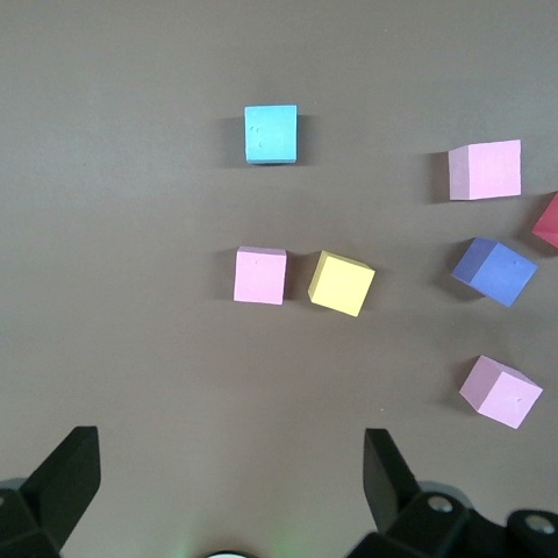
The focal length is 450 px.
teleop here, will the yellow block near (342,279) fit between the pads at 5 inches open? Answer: yep
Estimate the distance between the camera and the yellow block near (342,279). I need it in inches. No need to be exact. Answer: 22 inches or so.
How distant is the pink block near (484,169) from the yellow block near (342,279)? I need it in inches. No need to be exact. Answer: Best guess: 8 inches.
